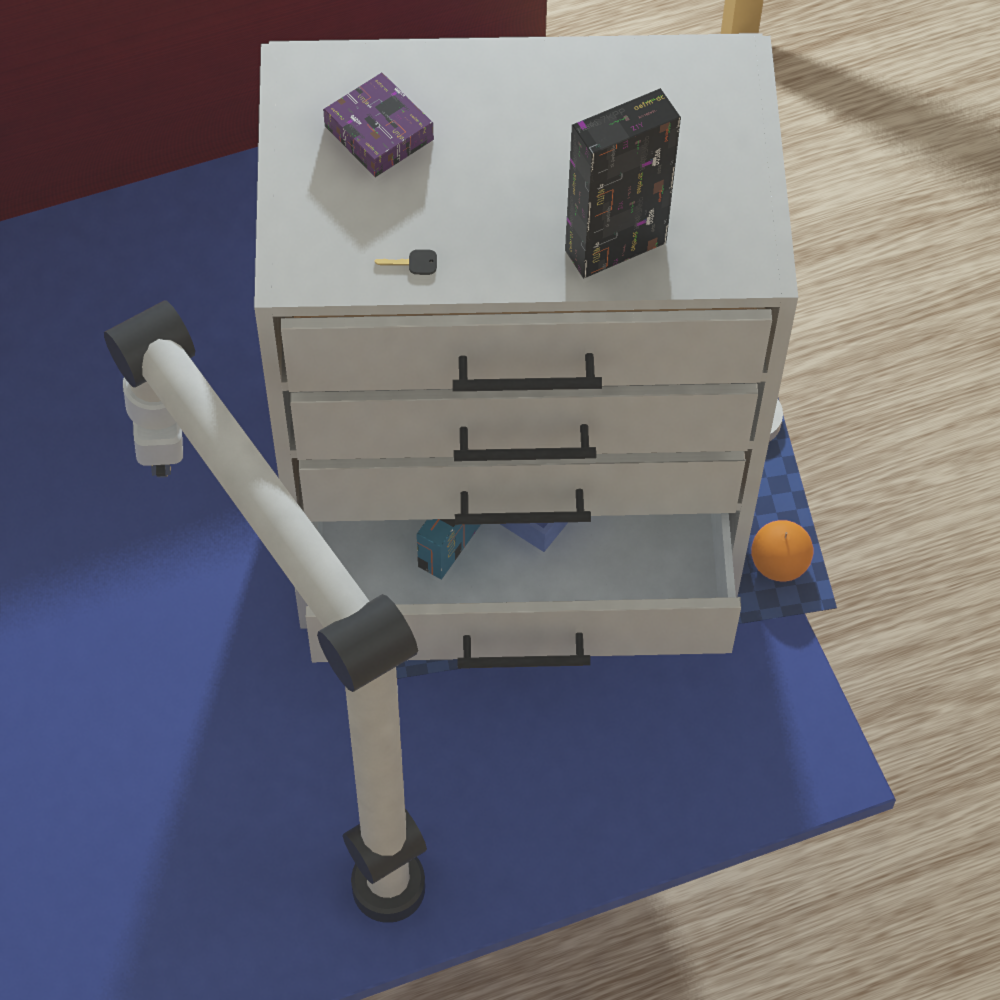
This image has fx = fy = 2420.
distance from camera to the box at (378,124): 7.3 ft
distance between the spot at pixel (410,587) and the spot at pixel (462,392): 1.2 ft
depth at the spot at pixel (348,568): 8.5 ft
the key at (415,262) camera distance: 7.1 ft
